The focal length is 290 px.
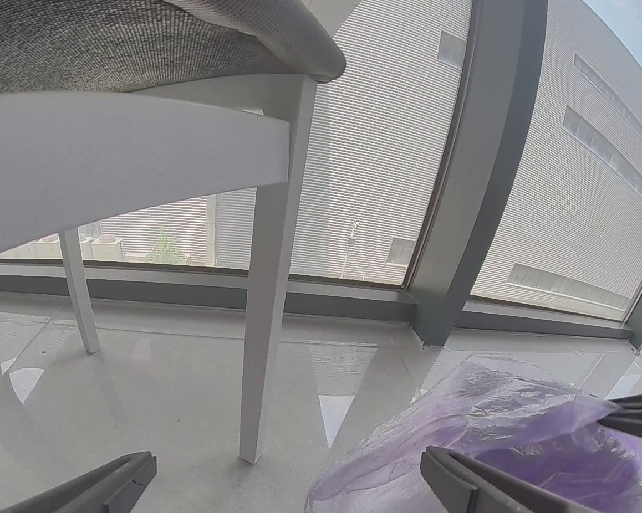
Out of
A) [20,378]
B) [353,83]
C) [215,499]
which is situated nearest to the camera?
[215,499]

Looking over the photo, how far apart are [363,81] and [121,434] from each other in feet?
2.535

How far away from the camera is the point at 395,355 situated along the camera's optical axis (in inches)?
23.94

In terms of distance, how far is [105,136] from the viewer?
0.065 meters

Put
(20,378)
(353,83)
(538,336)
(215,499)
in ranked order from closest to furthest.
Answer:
(215,499), (20,378), (353,83), (538,336)

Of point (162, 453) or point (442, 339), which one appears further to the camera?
point (442, 339)

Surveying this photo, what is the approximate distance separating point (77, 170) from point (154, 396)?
0.440 metres

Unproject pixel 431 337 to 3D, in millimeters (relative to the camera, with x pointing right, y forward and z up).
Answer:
(268, 656, -185)

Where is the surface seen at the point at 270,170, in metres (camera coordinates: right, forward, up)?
(-0.028, 0.166, 0.050)

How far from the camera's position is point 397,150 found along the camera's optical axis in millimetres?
646

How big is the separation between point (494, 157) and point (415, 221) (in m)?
0.251

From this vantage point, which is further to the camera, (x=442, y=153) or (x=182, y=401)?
(x=442, y=153)

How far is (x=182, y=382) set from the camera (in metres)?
0.409

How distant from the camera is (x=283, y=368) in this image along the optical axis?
49.9 centimetres

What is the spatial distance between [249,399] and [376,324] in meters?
0.493

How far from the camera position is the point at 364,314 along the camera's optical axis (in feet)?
2.296

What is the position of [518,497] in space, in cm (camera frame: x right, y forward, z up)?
(5.1, 4.7, -5.5)

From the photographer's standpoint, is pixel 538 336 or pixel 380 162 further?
pixel 538 336

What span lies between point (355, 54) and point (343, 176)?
26.3 cm

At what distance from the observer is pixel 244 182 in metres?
0.142

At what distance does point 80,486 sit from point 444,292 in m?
0.676

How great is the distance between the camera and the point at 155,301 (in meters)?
0.583

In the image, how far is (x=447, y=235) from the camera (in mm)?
638
